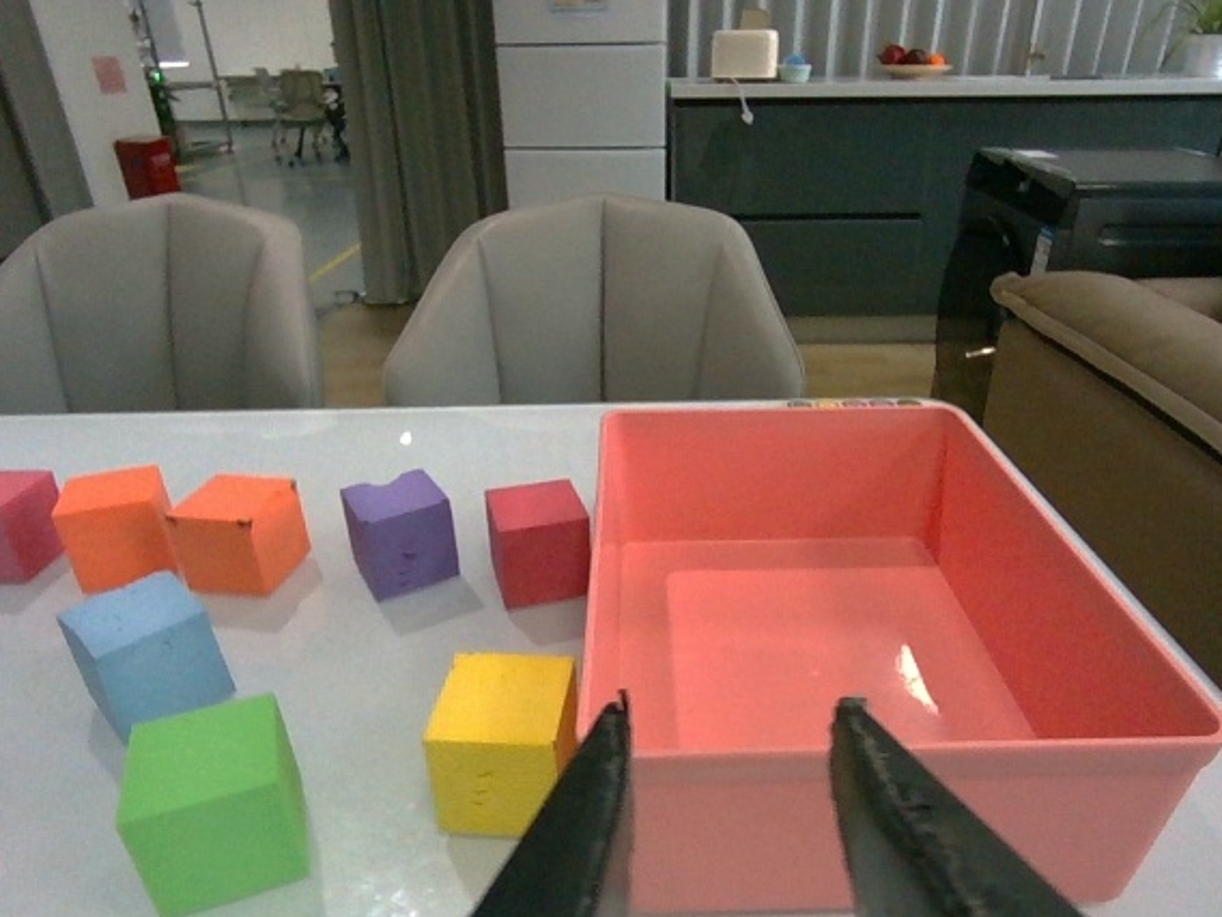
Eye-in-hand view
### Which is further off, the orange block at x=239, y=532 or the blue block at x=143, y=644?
I think the orange block.

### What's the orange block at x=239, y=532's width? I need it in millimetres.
Maybe 87 millimetres.

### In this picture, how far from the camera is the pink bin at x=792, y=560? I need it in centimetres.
Approximately 60.9 centimetres.

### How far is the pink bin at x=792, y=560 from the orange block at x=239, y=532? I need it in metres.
~0.375 metres

